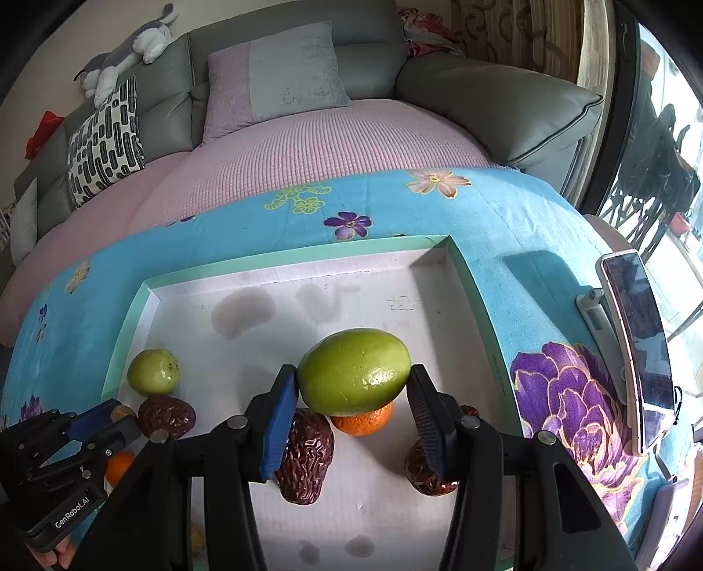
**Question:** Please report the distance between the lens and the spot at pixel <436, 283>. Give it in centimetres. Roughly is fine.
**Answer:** 21 cm

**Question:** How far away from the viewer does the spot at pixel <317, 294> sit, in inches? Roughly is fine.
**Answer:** 8 in

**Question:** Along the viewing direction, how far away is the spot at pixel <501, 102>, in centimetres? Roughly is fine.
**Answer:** 33 cm

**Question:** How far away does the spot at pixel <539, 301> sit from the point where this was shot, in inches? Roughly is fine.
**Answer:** 7 in

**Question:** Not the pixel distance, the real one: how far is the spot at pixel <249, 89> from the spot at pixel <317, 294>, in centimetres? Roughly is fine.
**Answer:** 66 cm

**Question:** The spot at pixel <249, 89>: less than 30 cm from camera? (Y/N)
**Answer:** N

